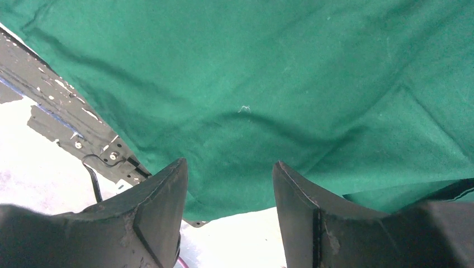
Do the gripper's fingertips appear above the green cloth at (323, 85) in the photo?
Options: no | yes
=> no
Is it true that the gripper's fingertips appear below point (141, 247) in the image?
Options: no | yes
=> no
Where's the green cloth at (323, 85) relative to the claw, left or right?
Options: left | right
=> right
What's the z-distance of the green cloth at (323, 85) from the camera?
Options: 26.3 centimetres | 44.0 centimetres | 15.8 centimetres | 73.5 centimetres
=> 26.3 centimetres
